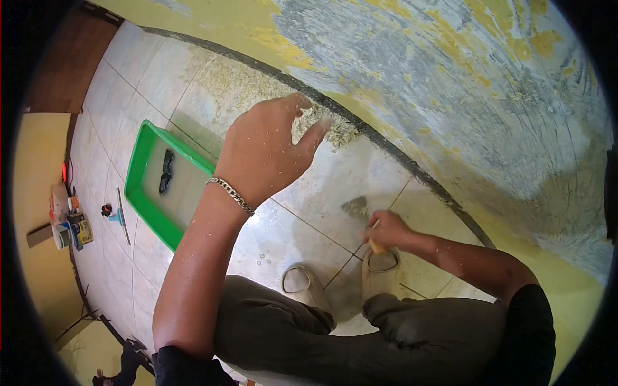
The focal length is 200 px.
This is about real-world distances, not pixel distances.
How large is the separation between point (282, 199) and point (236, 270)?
31.1 cm

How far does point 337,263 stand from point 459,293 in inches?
20.54

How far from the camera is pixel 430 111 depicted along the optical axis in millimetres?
192

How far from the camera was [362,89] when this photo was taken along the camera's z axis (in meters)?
0.268

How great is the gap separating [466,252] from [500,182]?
5.52 inches

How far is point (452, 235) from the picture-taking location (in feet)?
1.754

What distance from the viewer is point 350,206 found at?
20.57 inches

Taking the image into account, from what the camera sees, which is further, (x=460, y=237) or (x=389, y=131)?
(x=460, y=237)

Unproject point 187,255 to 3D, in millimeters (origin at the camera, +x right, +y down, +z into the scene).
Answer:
(-116, 55, 144)

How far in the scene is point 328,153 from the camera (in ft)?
1.738

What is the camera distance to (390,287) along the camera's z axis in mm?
485

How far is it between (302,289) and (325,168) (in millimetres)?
355

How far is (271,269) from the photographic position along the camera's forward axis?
587 mm

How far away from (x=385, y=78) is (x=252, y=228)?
53.1 centimetres

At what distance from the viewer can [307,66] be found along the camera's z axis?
297 millimetres

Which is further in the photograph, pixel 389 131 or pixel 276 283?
pixel 276 283

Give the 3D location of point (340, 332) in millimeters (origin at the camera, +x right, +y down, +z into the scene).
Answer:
(82, 481, 564)

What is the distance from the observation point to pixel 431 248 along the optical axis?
30.5 centimetres

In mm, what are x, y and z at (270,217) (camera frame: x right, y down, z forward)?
(-135, 68, 567)

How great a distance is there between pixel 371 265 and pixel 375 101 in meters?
0.424
